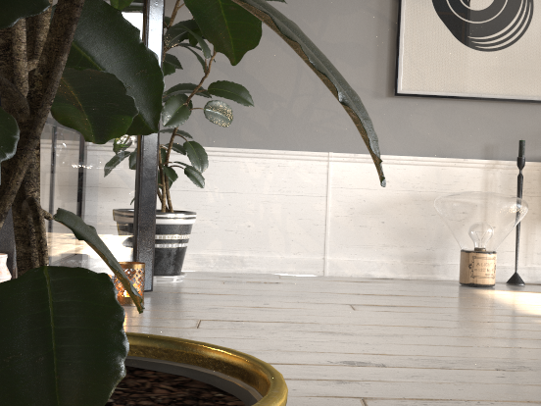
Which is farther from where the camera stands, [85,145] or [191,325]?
[85,145]

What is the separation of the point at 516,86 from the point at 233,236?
1565 millimetres

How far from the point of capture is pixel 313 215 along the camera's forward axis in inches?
166

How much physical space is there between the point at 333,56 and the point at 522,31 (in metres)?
0.94

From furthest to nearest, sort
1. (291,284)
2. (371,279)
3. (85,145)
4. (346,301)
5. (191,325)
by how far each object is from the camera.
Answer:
(371,279) > (291,284) > (346,301) > (85,145) > (191,325)

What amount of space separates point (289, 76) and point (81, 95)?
361 cm

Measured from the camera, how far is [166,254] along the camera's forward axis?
363 cm

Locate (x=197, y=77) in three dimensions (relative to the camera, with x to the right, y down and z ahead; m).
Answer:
(-0.35, -0.60, 4.19)

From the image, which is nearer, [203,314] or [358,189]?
[203,314]

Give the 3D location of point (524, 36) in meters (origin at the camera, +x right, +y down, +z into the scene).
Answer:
(1.25, -0.82, 4.20)

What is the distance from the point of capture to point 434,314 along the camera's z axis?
3019 mm

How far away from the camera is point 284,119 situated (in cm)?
421

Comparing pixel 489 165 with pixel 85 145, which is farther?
pixel 489 165

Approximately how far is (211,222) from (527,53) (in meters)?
1.76

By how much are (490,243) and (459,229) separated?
0.15 m

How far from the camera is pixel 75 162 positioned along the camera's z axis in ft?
9.84

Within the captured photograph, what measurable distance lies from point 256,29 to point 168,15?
3.60 m

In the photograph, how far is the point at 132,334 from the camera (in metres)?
0.74

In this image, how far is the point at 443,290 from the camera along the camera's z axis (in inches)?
147

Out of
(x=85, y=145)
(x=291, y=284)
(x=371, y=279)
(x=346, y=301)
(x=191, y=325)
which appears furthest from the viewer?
(x=371, y=279)

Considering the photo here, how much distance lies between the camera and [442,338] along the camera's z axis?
2.52m

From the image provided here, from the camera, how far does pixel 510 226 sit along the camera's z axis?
12.7 feet

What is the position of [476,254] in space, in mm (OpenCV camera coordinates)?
(937, 234, 3909)
